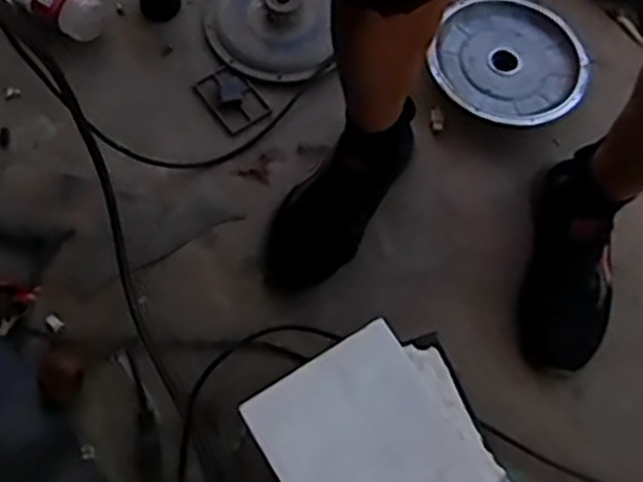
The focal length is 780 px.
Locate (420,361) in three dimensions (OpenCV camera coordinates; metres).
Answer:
(0.092, 0.113, 0.758)

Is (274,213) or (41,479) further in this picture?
(274,213)

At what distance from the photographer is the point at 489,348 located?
0.895 m

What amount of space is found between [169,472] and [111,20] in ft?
1.966

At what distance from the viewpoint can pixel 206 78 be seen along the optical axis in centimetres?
101.9

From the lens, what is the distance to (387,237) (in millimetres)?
958

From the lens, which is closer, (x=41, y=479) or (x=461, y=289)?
(x=41, y=479)

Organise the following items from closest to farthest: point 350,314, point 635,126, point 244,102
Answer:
point 635,126
point 350,314
point 244,102

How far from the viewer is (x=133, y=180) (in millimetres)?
939

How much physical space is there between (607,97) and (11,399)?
86.2cm

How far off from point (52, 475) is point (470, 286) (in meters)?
0.502

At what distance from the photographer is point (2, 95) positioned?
3.152ft

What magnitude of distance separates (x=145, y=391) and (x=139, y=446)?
0.190 ft

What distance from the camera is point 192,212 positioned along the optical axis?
935mm

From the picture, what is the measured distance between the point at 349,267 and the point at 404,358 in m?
0.211

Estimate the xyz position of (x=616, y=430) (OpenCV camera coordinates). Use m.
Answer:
(0.313, 0.201, 0.882)

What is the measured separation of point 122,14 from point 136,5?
24mm

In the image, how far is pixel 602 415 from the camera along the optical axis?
2.912 feet

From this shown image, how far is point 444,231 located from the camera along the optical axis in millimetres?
951

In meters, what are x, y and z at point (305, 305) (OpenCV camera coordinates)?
(-0.019, 0.074, 0.903)

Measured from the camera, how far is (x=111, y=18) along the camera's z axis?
102.9 centimetres

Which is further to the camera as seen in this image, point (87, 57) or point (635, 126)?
point (87, 57)

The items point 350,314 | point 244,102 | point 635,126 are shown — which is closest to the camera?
point 635,126
